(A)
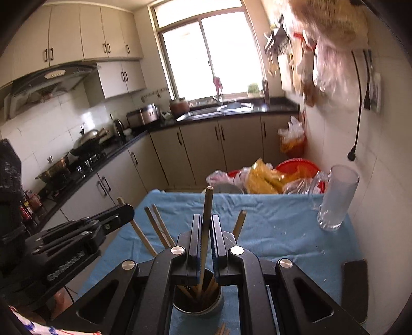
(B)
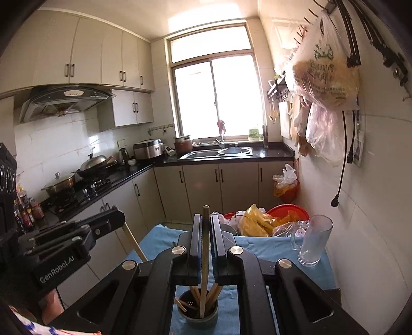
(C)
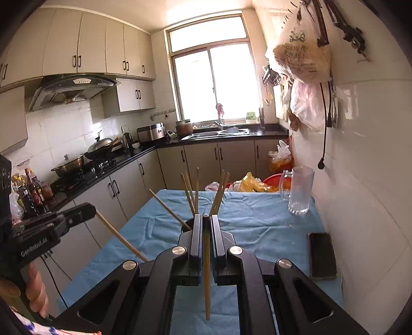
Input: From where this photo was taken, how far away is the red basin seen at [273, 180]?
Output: roughly 0.992 m
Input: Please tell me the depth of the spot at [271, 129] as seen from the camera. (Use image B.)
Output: roughly 1.623 m
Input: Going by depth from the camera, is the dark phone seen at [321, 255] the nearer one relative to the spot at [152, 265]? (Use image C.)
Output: no
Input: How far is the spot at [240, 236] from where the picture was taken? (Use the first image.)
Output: roughly 0.367 m
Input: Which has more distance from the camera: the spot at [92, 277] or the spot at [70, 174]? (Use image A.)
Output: the spot at [70, 174]
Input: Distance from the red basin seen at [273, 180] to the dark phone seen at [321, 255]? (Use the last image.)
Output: roughly 0.745 m
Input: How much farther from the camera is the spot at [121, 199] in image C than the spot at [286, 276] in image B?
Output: 1.190 m
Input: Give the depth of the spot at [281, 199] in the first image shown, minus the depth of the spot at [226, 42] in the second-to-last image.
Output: -1.073 m
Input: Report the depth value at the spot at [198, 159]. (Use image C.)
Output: roughly 1.680 m
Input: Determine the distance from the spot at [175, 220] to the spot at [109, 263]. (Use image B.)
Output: roughly 1.003 m
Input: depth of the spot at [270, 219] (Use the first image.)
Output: roughly 0.390 m
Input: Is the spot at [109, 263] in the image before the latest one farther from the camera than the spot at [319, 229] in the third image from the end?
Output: yes
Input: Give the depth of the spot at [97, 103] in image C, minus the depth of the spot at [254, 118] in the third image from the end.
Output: 0.229 m
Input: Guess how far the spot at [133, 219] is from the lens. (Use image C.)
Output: roughly 0.574 m
